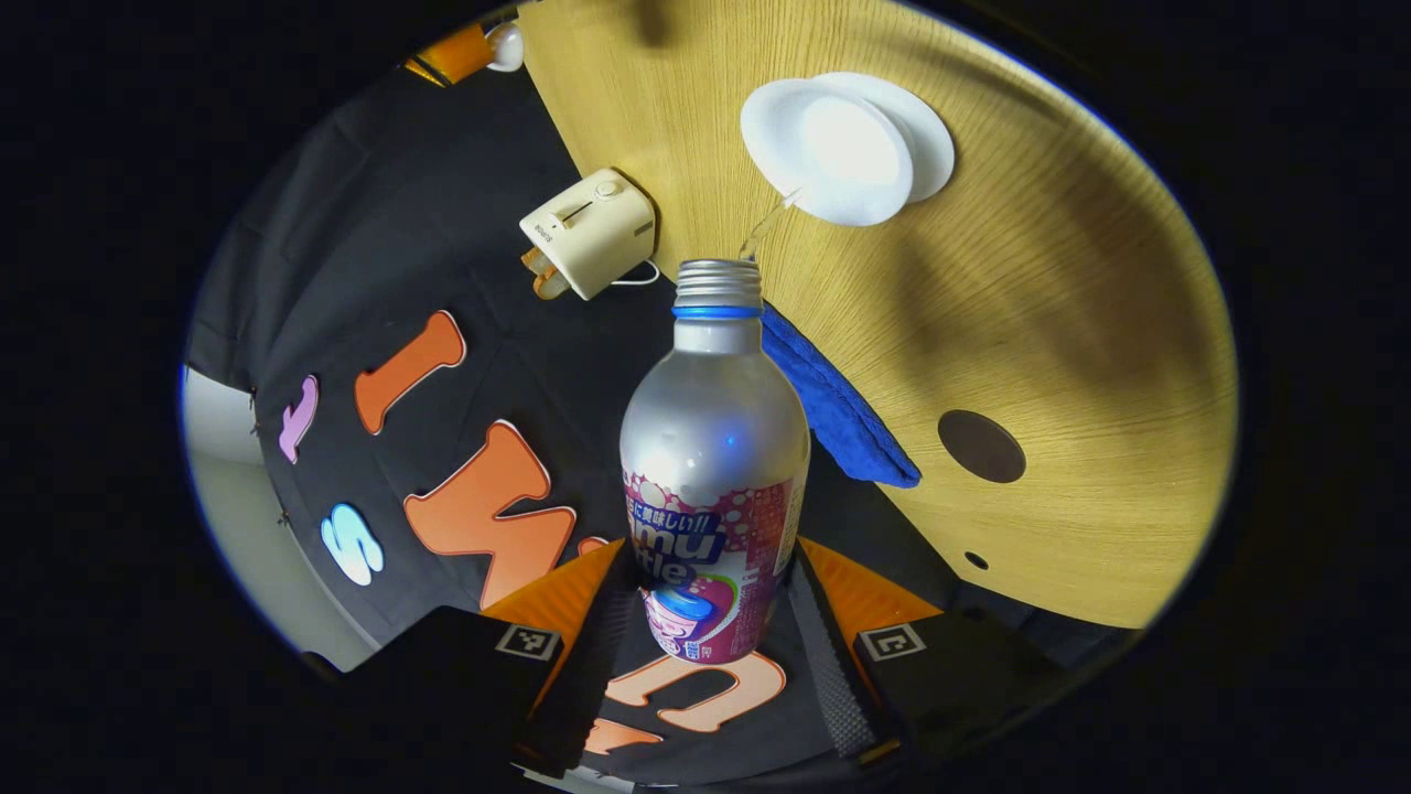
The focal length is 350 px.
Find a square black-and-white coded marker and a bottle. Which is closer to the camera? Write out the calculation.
Square black-and-white coded marker: pixel (894, 641), depth ≈ 5.8 cm
Bottle: pixel (712, 442), depth ≈ 8.7 cm
Depths: 5.8 < 8.7
Closer to the camera: square black-and-white coded marker
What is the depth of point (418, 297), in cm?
44.0
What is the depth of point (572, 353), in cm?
54.1
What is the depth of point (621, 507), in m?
0.502
